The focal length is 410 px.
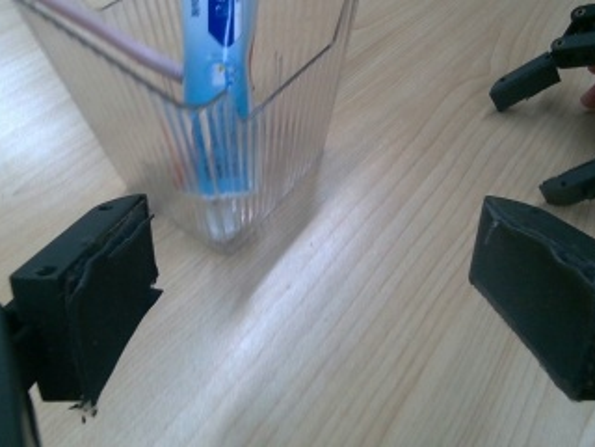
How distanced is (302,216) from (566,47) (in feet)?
0.64

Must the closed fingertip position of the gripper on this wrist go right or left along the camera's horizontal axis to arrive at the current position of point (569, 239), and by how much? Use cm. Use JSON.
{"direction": "right", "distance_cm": 4.5}

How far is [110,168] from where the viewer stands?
0.796 ft

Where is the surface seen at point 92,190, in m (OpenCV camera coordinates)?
(-0.120, -0.019, 0.233)

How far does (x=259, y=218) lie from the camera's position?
0.725 ft

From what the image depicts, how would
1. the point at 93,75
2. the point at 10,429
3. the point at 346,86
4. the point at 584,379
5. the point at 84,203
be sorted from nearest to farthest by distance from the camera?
the point at 10,429 → the point at 584,379 → the point at 93,75 → the point at 84,203 → the point at 346,86

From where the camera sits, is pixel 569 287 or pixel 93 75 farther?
pixel 93 75

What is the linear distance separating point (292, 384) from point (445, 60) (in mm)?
267

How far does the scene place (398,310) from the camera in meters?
0.20

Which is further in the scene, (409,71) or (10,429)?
(409,71)

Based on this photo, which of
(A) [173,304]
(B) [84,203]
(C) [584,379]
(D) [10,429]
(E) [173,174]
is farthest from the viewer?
(B) [84,203]

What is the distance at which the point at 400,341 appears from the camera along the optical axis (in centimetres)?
19.4

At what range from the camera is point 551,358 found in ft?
0.25

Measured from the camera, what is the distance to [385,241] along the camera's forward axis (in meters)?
0.22

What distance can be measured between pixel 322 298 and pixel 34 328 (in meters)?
0.15

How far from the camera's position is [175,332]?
0.628 feet

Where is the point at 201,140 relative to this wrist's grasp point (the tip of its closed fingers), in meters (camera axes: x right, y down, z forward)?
(-0.040, -0.030, 0.025)

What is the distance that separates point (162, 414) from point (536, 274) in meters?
0.16

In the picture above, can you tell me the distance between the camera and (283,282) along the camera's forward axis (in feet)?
0.68

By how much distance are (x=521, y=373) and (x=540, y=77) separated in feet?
0.61

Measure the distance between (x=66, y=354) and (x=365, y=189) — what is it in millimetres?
198

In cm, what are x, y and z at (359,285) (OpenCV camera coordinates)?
(3.2, 3.2, 20.9)

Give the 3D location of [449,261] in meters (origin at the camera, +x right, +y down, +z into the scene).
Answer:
(0.082, 0.021, 0.219)

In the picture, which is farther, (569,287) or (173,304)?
(173,304)

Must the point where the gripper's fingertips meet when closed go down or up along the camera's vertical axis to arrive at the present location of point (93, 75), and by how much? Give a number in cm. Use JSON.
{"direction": "up", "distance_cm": 5.6}

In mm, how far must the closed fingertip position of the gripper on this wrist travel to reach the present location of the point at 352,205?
127

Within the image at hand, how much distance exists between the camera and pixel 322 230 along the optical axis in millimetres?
226
